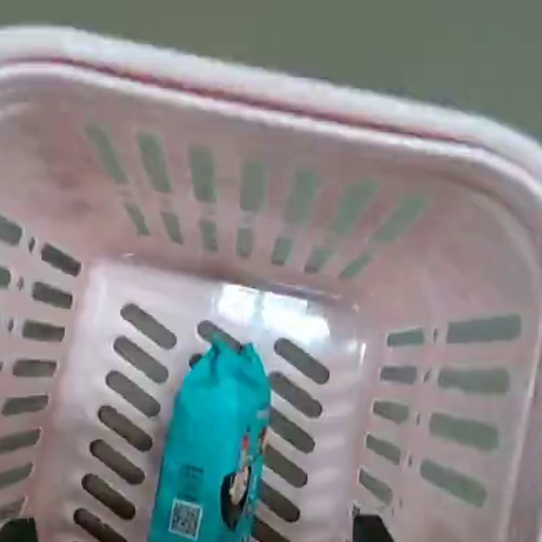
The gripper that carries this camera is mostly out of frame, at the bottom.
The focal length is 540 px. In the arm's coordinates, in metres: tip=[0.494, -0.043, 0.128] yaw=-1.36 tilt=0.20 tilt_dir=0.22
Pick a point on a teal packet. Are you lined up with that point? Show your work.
Teal packet: at (214, 454)
Where the gripper would land: (210, 476)
Gap right in the image ~ 0.001 m
Gap up in the image ~ 0.009 m
Image right, in the arm's axes = (cos(yaw), sin(yaw)) = (cos(-1.36), sin(-1.36)) = (0.209, -0.978)
Image up, in the arm's axes = (-sin(yaw), cos(yaw)) = (0.978, 0.209)
Move = gap right * image right + gap up * image up = 0.001 * (0.209, -0.978) + 0.009 * (0.978, 0.209) = (0.009, 0.001) m
Target = tip + move = (0.494, -0.043) + (0.009, 0.001) = (0.503, -0.042) m
Length of the move = sqrt(0.009**2 + 0.001**2) = 0.009 m
Lined up (within 0.02 m)? 0.009 < 0.02, so yes
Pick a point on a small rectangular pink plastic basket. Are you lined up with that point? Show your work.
Small rectangular pink plastic basket: at (69, 206)
Where the gripper would land: (210, 476)
Gap right in the image ~ -0.056 m
Gap up in the image ~ 0.111 m
Image right, in the arm's axes = (cos(yaw), sin(yaw)) = (cos(-1.36), sin(-1.36)) = (0.209, -0.978)
Image up, in the arm's axes = (-sin(yaw), cos(yaw)) = (0.978, 0.209)
Move = gap right * image right + gap up * image up = -0.056 * (0.209, -0.978) + 0.111 * (0.978, 0.209) = (0.097, 0.078) m
Target = tip + move = (0.494, -0.043) + (0.097, 0.078) = (0.591, 0.035) m
Length of the move = sqrt(0.097**2 + 0.078**2) = 0.124 m
Lined up (within 0.02 m)? 0.124 >= 0.02, so no
